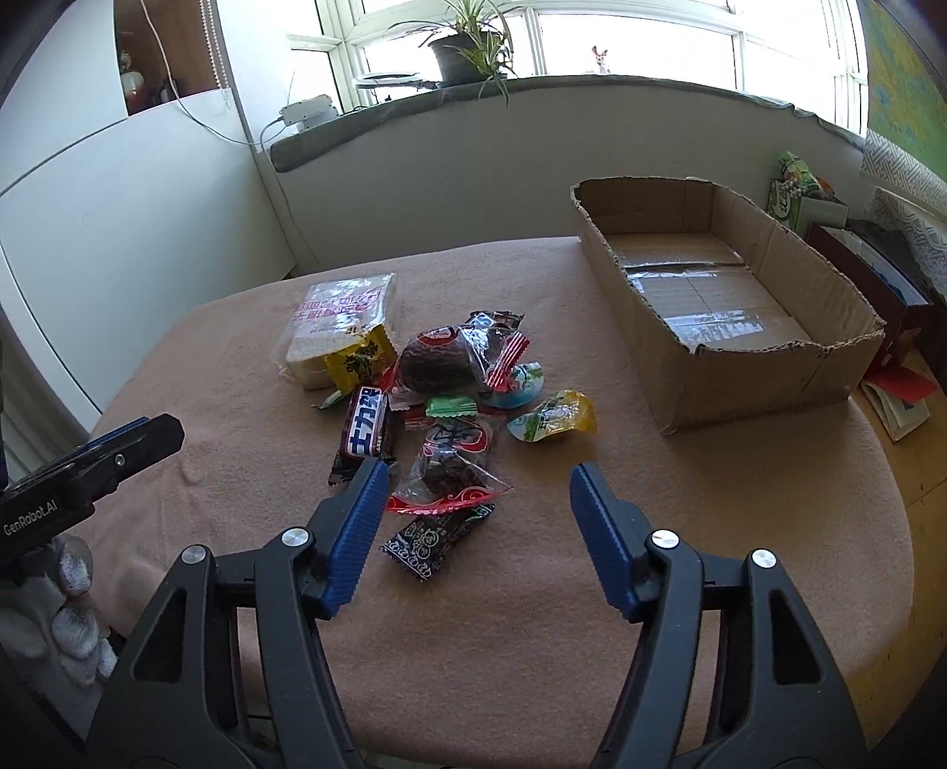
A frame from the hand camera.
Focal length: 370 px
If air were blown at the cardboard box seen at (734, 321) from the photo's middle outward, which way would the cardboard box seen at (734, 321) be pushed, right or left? Right
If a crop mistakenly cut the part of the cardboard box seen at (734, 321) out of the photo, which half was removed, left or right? Right
